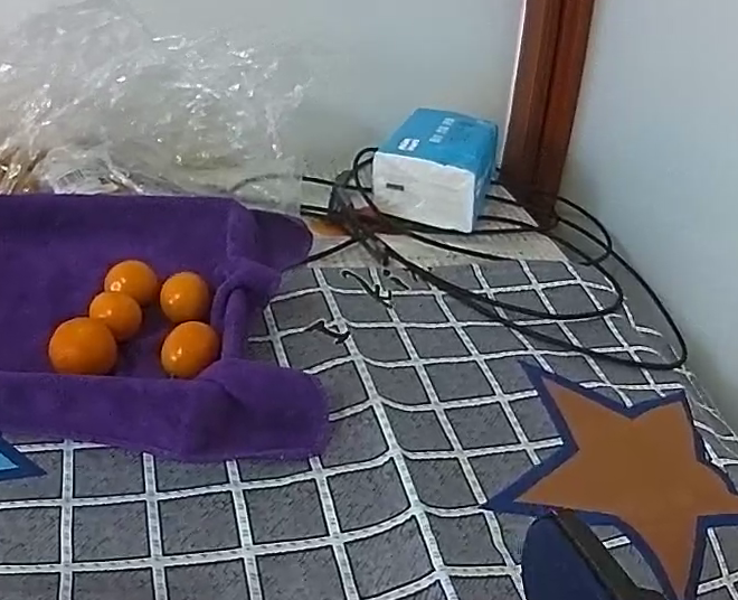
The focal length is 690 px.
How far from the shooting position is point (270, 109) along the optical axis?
1.862ft

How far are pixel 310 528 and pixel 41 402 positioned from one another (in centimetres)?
15.2

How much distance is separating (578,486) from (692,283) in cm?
27.1

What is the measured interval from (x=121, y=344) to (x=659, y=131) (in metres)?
0.48

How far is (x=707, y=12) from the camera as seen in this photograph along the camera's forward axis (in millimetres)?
478

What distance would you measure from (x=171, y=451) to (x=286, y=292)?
159mm

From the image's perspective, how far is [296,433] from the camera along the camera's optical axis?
35.0 cm

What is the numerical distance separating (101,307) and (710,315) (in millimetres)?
464

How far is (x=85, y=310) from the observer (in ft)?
1.35

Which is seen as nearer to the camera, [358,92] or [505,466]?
[505,466]

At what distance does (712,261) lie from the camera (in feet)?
1.70

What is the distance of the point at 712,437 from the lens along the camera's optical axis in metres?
0.41

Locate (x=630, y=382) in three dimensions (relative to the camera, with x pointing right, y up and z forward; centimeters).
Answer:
(18.0, -5.4, 44.5)

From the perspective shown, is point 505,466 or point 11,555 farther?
point 505,466

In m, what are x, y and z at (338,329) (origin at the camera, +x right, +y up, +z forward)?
(-0.019, -0.019, 0.432)

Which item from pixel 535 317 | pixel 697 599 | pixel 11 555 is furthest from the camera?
pixel 535 317

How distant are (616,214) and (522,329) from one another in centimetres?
24.1

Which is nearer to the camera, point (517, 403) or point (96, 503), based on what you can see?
point (96, 503)

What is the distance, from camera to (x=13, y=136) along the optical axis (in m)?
0.53

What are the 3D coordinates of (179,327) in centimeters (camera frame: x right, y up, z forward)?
(-10.7, -1.6, 38.1)

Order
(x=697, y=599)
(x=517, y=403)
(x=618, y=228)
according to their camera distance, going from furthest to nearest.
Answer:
(x=618, y=228) > (x=517, y=403) > (x=697, y=599)

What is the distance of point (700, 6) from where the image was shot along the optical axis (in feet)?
1.59

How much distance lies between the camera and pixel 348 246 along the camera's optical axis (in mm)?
541
